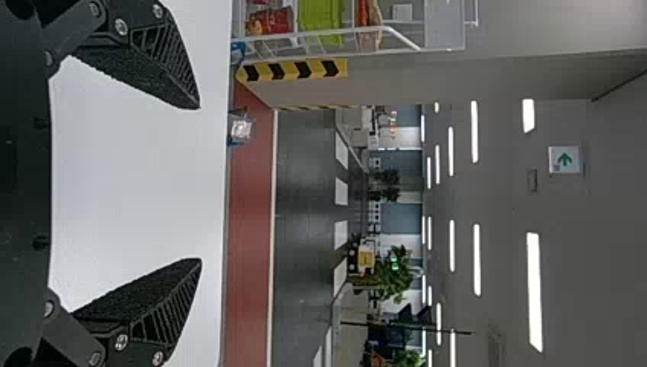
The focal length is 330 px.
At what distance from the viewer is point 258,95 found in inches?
107.53

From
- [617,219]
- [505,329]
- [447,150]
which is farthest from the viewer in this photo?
[447,150]

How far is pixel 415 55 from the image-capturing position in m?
2.140

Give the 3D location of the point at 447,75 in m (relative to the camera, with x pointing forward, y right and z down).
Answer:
(2.279, 0.824, -0.734)

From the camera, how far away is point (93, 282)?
1.065ft

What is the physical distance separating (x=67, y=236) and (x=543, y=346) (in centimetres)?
436.2

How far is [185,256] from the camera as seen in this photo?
459 mm

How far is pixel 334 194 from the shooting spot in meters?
6.696

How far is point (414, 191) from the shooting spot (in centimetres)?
923.8

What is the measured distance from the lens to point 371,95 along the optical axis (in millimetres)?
2666

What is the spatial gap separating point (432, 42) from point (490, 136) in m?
4.226

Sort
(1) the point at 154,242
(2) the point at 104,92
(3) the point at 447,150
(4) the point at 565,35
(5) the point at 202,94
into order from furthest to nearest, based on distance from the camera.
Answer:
1. (3) the point at 447,150
2. (4) the point at 565,35
3. (5) the point at 202,94
4. (1) the point at 154,242
5. (2) the point at 104,92

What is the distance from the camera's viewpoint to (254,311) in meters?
2.767

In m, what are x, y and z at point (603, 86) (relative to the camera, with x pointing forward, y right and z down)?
(2.375, 1.990, -0.692)

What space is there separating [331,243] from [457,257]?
11.218ft

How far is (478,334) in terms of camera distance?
19.368ft

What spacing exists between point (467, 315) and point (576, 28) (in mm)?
6325

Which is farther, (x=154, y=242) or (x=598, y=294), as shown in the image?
(x=598, y=294)

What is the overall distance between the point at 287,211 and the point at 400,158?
6295 millimetres

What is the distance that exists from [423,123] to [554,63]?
6703mm

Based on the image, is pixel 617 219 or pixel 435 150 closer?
pixel 617 219

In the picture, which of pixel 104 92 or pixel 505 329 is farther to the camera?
pixel 505 329

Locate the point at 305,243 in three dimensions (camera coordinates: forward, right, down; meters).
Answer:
(4.397, -0.299, 0.817)
